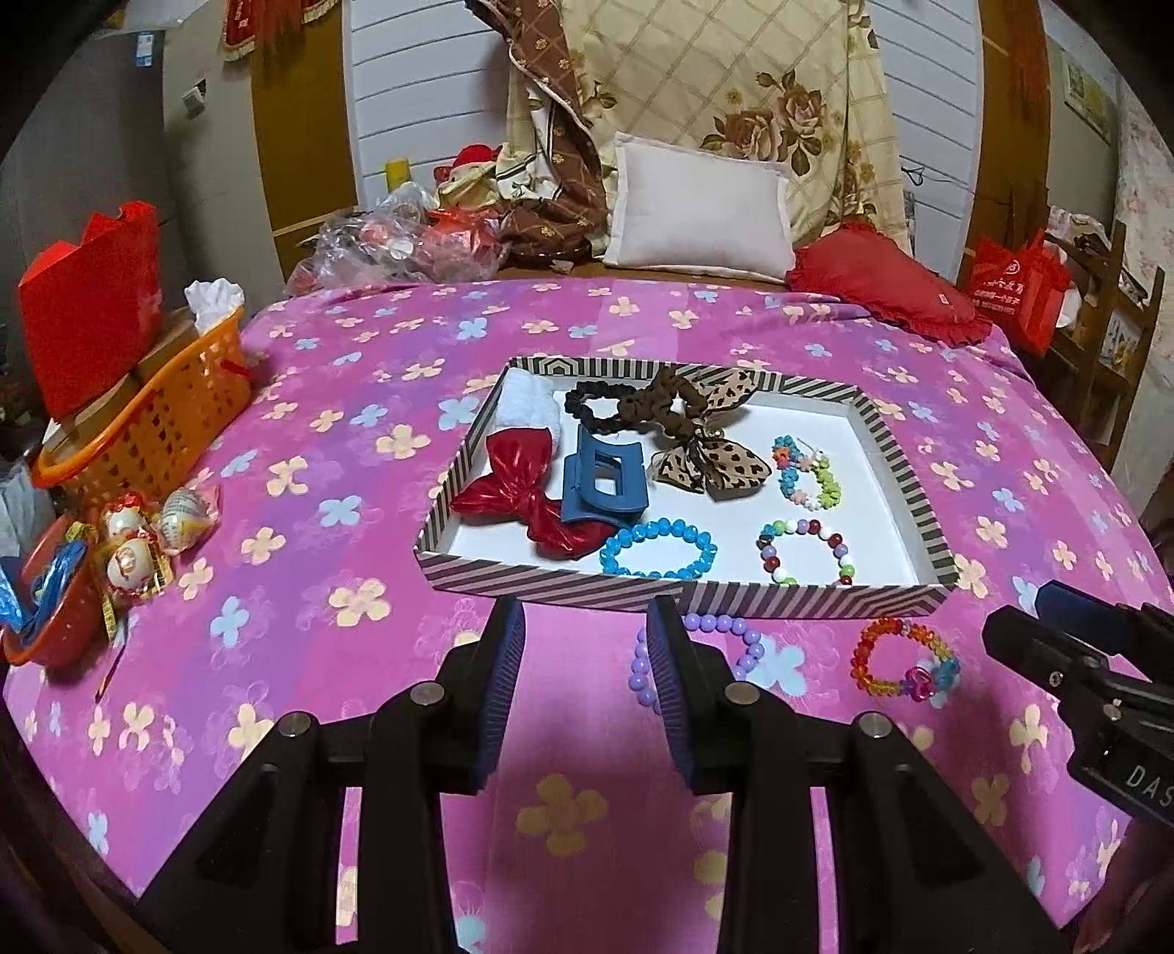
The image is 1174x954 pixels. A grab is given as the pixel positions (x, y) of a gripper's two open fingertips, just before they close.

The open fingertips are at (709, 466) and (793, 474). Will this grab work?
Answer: No

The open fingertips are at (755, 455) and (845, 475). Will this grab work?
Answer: Yes

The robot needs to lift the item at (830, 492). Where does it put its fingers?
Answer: [[762, 463], [838, 473]]

